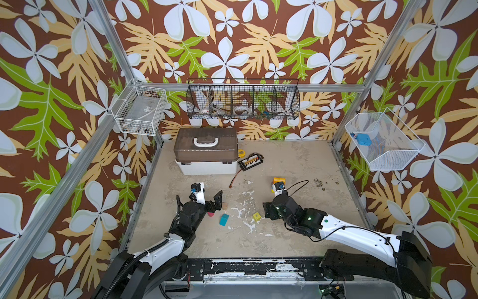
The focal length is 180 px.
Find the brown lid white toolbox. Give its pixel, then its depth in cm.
(208, 151), 89.0 cm
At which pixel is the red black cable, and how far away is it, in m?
(231, 186), 1.010 m
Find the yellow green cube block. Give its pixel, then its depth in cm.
(256, 216), 87.7 cm
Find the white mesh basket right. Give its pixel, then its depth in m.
(384, 143), 0.837 m
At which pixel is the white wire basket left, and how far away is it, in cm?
(139, 110), 87.0 cm
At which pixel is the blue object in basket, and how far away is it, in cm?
(362, 139), 87.2 cm
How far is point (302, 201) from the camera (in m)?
0.95
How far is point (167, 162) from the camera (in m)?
1.12
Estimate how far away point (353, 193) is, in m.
1.01
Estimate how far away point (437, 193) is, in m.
0.60
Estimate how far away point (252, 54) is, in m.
0.83
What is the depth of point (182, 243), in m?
0.60
